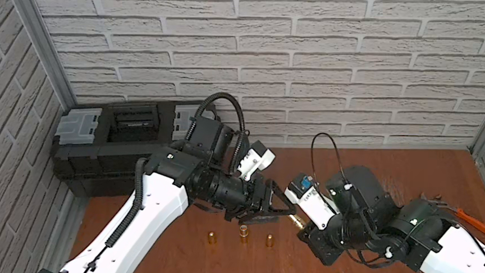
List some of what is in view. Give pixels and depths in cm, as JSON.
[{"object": "orange handled pliers", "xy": [474, 222], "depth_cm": 105.5}, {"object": "black grey toolbox", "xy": [114, 139], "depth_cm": 102.8}]
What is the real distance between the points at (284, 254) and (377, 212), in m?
0.480
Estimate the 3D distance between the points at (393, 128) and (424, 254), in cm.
80.6
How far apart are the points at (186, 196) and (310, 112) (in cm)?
69.6
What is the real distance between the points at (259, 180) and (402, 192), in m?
0.595
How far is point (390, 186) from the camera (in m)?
1.143
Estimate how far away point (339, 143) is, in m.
1.266
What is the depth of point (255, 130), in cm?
122.7
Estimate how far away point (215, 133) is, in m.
0.635
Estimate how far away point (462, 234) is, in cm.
50.1
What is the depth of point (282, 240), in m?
1.025
